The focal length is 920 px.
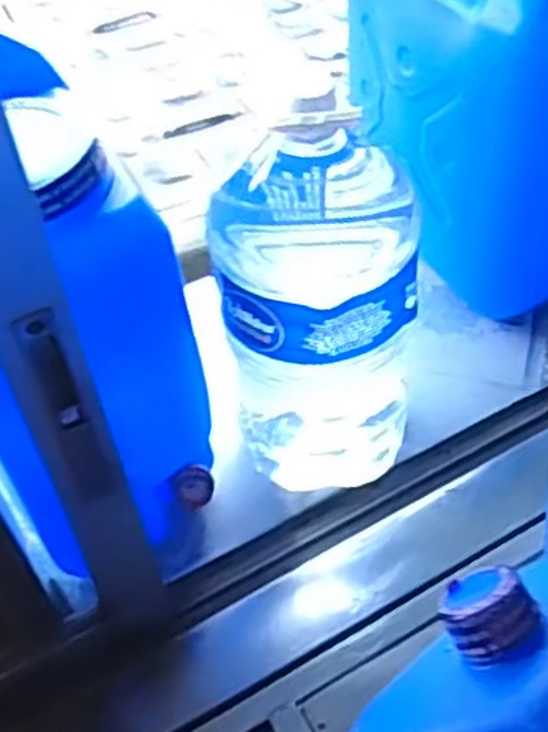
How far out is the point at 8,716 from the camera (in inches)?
30.46

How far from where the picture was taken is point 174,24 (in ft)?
8.948

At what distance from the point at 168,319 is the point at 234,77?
1881mm

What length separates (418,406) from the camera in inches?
39.23

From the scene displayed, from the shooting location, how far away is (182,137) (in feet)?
7.330

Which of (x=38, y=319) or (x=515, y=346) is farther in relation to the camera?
(x=515, y=346)

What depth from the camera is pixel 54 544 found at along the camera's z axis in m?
0.879

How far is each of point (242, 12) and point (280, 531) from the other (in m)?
2.174

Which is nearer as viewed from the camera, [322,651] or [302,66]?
[322,651]

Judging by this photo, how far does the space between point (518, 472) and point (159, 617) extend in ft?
1.236

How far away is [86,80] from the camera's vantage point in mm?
2457

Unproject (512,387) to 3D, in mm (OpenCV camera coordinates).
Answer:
(267, 24, 1004)

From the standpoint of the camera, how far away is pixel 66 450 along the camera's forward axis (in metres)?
0.626

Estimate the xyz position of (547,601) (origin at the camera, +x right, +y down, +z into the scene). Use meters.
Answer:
(0.118, 0.102, 0.387)

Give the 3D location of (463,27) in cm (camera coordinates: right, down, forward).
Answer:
(18.2, -32.4, 86.4)

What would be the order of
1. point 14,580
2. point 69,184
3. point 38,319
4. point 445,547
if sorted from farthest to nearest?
1. point 445,547
2. point 14,580
3. point 69,184
4. point 38,319

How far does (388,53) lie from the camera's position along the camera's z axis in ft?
3.209

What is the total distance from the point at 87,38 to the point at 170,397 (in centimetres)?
216.4

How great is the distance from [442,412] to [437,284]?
0.207m

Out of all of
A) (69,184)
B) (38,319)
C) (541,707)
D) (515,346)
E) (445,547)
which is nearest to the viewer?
(541,707)

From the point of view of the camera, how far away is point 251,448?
3.068ft

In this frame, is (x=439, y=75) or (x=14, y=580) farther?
(x=439, y=75)

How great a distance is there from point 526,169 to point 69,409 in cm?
56.5
